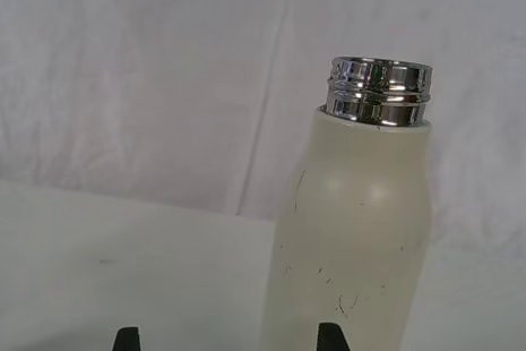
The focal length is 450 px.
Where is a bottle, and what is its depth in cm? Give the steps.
Position in the image: (352, 227)
Opposite edges: (274, 236), (422, 261)
Size in the image = √((422 − 274)² + (261 − 236)²) = 150 px
True size ≈ 6.4 cm
Depth = focal length × true size ÷ size in the image = 450 × 6.4 ÷ 150 = 19.2 cm
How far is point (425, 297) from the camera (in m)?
0.434
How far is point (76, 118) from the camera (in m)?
0.648
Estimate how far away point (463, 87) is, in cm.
53.2
